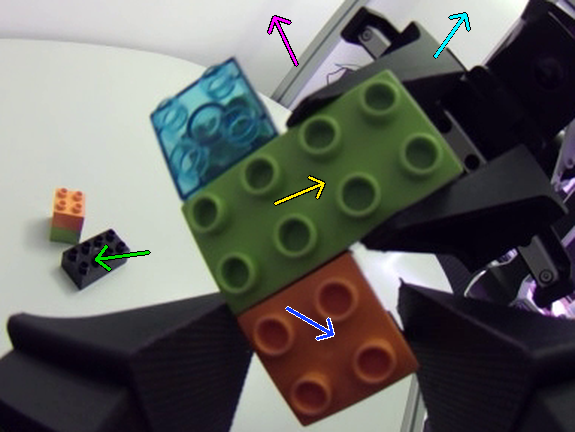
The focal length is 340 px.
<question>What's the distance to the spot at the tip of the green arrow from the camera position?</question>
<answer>26.7 cm</answer>
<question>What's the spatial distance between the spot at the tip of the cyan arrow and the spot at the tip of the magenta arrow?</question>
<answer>152.8 cm</answer>
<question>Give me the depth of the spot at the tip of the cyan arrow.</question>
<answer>171.9 cm</answer>
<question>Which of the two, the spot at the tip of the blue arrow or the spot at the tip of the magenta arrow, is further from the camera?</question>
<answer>The spot at the tip of the magenta arrow</answer>
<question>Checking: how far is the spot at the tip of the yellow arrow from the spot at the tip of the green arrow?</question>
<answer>26.7 cm</answer>
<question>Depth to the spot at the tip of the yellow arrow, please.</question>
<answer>7.4 cm</answer>
